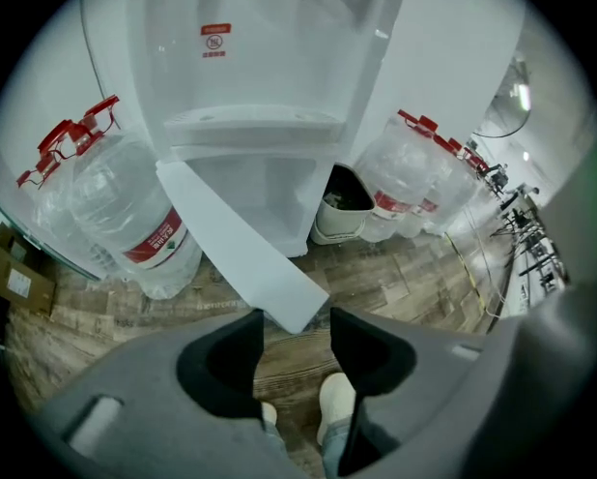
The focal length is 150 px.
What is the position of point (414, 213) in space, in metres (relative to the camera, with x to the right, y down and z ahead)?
(0.542, -0.122, 0.570)

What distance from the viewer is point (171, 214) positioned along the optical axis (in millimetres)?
290

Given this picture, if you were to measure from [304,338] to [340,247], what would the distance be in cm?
37.0

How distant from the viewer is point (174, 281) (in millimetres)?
374

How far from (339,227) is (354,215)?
0.244 feet

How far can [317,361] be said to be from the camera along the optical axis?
367 millimetres

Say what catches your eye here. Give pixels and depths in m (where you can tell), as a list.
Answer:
- water dispenser (270, 81)
- cabinet door (232, 236)
- bin (339, 203): 0.501 m

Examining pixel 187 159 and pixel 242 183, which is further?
pixel 242 183

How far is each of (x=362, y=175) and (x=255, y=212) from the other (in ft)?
1.372

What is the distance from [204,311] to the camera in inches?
15.45

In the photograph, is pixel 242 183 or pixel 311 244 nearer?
pixel 242 183

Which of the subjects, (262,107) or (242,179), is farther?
(242,179)

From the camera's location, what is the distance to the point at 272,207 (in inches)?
21.52

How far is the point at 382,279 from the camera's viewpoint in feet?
1.787

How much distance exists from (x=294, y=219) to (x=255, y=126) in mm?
346

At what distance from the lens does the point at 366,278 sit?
1.768 ft

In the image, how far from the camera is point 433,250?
26.83 inches

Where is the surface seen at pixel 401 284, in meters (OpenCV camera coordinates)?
(0.447, 0.193, 0.544)
